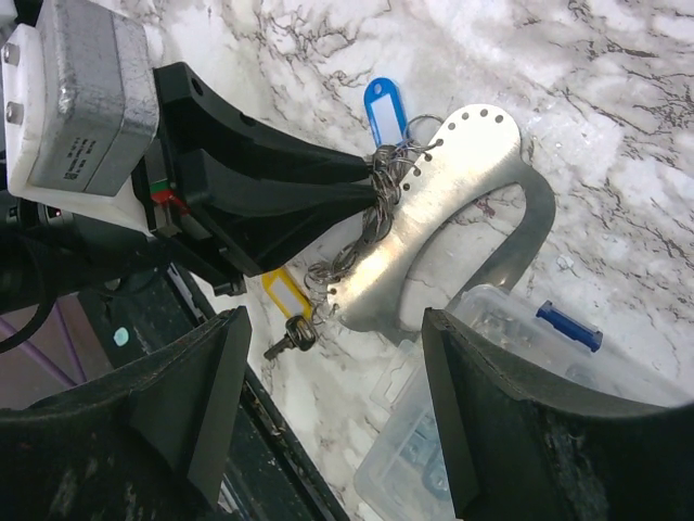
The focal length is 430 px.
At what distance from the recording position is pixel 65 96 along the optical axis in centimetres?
9.8

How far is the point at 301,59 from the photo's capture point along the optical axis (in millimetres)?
286

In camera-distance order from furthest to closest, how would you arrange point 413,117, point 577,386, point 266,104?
1. point 266,104
2. point 413,117
3. point 577,386

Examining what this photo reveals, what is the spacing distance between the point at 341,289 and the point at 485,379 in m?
0.20

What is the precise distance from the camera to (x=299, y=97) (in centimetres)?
28.9

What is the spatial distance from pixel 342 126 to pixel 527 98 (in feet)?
0.37

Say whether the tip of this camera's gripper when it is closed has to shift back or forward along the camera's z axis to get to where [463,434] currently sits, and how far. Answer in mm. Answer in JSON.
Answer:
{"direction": "back", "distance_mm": 52}

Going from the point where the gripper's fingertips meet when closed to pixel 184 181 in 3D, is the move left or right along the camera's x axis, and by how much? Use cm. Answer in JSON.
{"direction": "left", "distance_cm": 5.5}

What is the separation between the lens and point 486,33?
0.22 metres

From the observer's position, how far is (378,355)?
0.27m

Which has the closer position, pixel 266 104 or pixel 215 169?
pixel 215 169

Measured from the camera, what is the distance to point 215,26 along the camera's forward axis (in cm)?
32.8

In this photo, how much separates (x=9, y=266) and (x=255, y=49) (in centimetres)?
22.2

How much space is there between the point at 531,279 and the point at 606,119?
83mm

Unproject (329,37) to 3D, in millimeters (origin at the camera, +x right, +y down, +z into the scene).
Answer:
(-14, -147, 274)

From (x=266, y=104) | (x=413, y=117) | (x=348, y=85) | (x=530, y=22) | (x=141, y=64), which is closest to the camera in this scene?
(x=141, y=64)

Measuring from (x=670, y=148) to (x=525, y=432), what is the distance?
18.5cm

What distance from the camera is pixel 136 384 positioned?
0.267 feet

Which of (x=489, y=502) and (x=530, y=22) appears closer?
(x=489, y=502)

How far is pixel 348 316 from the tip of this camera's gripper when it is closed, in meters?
0.13

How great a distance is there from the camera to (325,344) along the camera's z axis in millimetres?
289

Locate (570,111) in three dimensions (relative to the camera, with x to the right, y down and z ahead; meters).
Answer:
(0.107, -0.074, 0.204)

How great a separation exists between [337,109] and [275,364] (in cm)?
18.4

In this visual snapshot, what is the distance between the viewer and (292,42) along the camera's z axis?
11.42 inches

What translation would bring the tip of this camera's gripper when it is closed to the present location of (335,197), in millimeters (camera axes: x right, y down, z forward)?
(-2, -54, 73)

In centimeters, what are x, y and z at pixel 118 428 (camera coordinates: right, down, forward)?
(-3.7, 2.6, 6.8)

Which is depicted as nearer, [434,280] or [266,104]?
[434,280]
